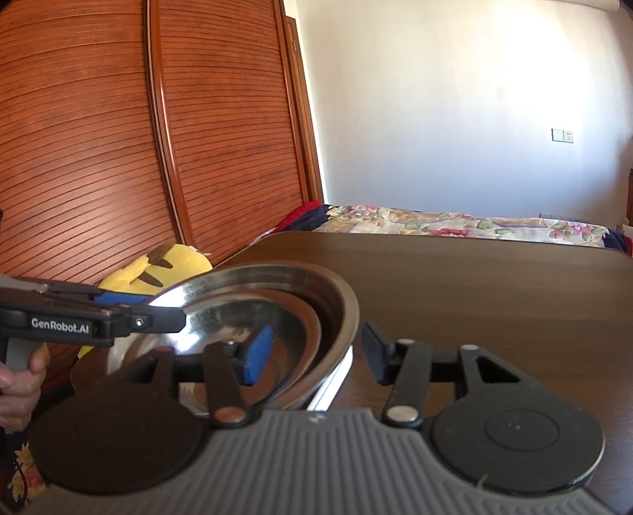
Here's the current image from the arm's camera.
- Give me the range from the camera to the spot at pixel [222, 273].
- about 22.2 centimeters
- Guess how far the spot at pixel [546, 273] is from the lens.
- about 29.5 centimeters
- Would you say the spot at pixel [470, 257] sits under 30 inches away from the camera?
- yes
